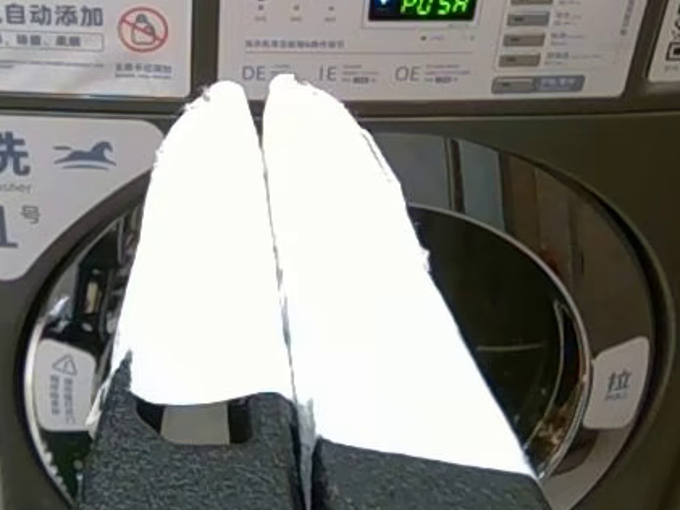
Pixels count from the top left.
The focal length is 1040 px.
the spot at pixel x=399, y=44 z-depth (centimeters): 70.0
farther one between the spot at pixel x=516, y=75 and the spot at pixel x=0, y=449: spot at pixel x=0, y=449
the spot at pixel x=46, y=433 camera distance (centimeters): 90.1
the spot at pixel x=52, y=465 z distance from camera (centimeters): 92.8
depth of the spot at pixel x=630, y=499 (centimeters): 107.8
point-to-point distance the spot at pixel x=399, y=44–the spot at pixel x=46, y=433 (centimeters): 46.0
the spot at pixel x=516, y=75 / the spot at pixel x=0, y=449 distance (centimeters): 54.9
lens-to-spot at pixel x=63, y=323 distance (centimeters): 83.0
